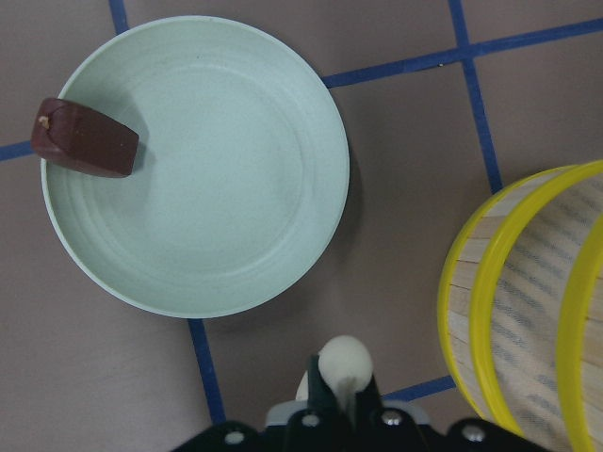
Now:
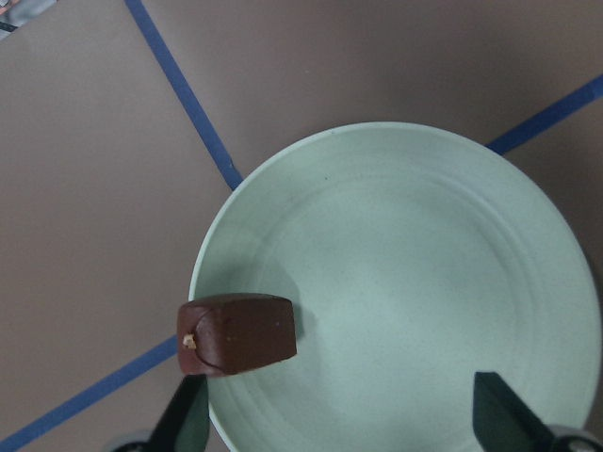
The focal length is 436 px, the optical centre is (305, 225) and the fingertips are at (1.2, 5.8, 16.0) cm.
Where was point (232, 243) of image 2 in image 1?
[105, 78]
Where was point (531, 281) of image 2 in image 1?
[316, 178]
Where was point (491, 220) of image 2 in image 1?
[305, 128]
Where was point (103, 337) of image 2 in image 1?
out of view
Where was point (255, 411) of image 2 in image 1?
[85, 213]
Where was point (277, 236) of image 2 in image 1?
[145, 88]
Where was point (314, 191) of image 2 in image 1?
[185, 63]
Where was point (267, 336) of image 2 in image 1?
[110, 148]
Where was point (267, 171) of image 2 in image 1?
[149, 30]
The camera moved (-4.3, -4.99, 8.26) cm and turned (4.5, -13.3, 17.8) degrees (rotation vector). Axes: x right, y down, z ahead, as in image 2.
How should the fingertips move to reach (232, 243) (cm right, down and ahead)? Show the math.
Same point in image 1: (105, 78)
Lens distortion: small
With the camera's turn undone = (105, 78) rotated by (-4.5, 13.3, -17.8) degrees = (192, 171)
Disparity in y = 171 - 243 = -72 px
Pixels from centre = 171 - 225 = -54 px
Depth = (focal length * move down - pixels from centre * move ahead) / disparity = (436 * (-4.99) - (-54) * 8.26) / (-72) = (-2175.64 - (-446.04)) / (-72) = -1729.6 / (-72) = 24.0 cm
Right of the camera = (x - centre x) * depth / focal length = (232 - 305) * 24.0 / 436 = -4.0 cm
Down from the camera = (y - centre y) * depth / focal length = (243 - 225) * 24.0 / 436 = 1.0 cm
Offset = (right, down, depth) - fingertips = (-4.0, 1.0, 24.0) - (1.2, 5.8, 16.0) = (-5.2, -4.8, 8.0) cm
Between the fingers? no
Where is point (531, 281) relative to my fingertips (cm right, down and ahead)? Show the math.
Same point in image 1: (316, 178)
Lens distortion: small
With the camera's turn undone = (316, 178) rotated by (-4.5, 13.3, -17.8) degrees = (408, 194)
Disparity in x = 408 - 531 = -123 px
Pixels from centre = 408 - 305 = 103 px
Depth = (focal length * move right - pixels from centre * move ahead) / disparity = (436 * (-4.3) - 103 * 8.26) / (-123) = (-1874.8 - 850.78) / (-123) = -2725.58 / (-123) = 22.2 cm
Right of the camera = (x - centre x) * depth / focal length = (531 - 305) * 22.2 / 436 = 11.5 cm
Down from the camera = (y - centre y) * depth / focal length = (281 - 225) * 22.2 / 436 = 2.9 cm
Offset = (right, down, depth) - fingertips = (11.5, 2.9, 22.2) - (1.2, 5.8, 16.0) = (10.3, -2.9, 6.2) cm
Between the fingers? no
